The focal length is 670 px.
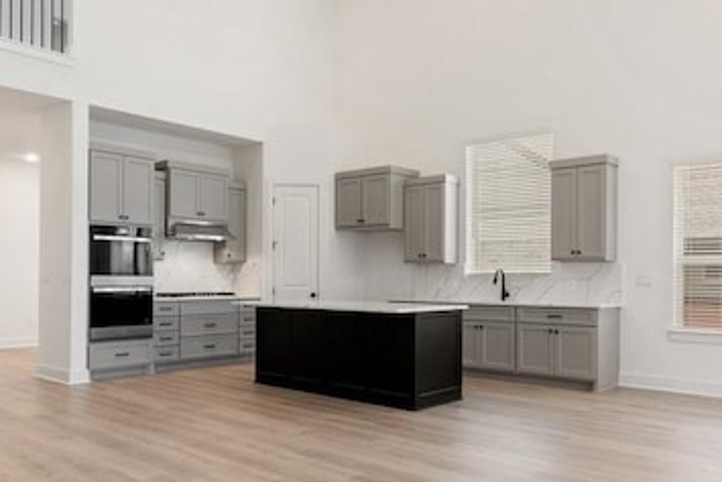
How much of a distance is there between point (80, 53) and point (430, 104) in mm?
4166

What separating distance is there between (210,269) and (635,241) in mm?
5461

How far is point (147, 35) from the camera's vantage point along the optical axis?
7.77 m

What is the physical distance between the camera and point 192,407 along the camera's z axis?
563 centimetres

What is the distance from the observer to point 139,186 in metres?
7.84

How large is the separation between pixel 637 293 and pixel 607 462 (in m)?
3.25

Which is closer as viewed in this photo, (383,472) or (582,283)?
(383,472)

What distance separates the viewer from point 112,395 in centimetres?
626

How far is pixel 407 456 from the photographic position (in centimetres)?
408

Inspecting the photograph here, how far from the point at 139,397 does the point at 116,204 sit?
2.44 m

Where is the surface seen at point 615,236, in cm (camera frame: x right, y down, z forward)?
(268, -4, 695)

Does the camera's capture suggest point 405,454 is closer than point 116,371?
Yes

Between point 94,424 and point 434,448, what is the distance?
2.61m

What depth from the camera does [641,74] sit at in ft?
22.6

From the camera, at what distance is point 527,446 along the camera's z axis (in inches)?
171

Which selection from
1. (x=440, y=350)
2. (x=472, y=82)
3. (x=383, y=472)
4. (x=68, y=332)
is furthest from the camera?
(x=472, y=82)

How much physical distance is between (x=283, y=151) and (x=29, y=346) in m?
5.28

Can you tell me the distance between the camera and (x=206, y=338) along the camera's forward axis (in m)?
8.30

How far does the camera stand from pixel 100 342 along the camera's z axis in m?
7.25

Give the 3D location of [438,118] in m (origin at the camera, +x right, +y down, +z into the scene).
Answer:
(1.00, -1.56, 8.63)

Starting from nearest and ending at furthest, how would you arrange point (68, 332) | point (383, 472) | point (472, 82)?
point (383, 472) < point (68, 332) < point (472, 82)

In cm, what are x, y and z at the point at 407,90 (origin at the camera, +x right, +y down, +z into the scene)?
(63, -200, 900)

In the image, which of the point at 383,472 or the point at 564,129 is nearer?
the point at 383,472
